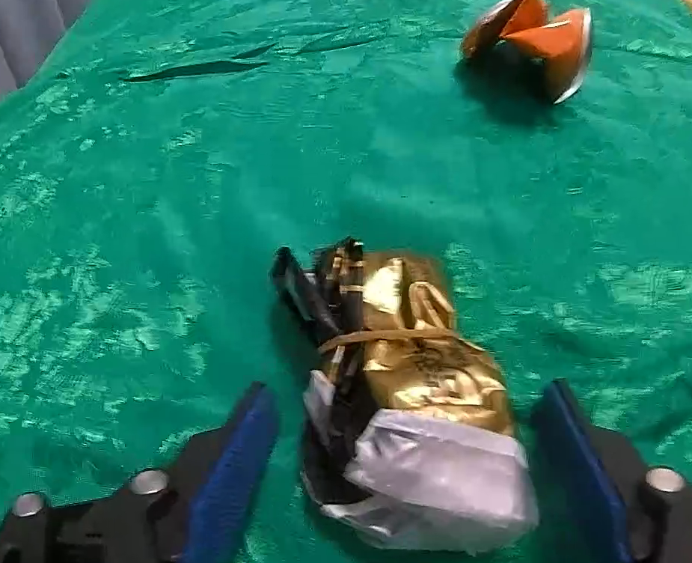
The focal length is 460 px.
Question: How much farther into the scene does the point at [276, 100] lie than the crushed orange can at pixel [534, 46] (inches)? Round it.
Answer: approximately 2 inches

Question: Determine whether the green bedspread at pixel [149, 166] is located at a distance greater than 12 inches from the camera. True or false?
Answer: false

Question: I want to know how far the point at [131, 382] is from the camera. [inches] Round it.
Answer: approximately 5 inches

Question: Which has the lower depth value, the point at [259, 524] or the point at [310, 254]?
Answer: the point at [259, 524]

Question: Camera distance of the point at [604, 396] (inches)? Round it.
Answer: approximately 4 inches

